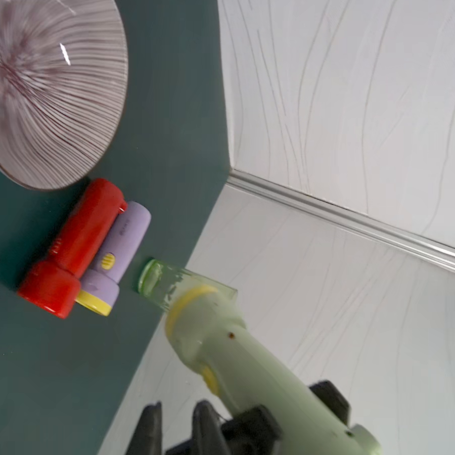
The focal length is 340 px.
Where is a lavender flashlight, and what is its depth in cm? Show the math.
Location: (112, 259)
Edge pixels: (90, 309), (136, 202)
Size in the image = sqrt((136 - 90)^2 + (309 - 202)^2) = 116 px
Real size ≈ 12.0 cm
Depth = focal length * real size / size in the image = 340 * 12.0 / 116 = 35.2 cm
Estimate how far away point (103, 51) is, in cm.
21.5
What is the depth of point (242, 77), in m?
0.56
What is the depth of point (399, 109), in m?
0.46
